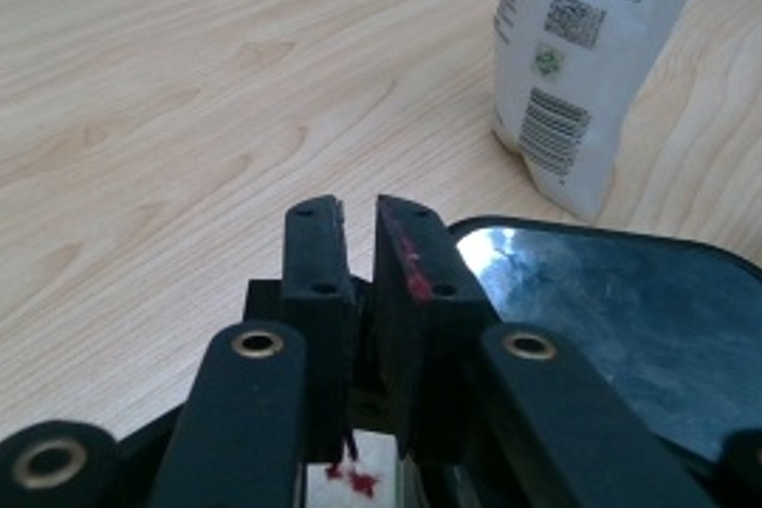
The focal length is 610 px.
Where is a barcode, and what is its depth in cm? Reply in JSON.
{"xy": [551, 131], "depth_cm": 24.5}
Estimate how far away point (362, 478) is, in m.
0.180
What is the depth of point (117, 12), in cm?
36.6
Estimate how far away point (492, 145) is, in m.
0.287
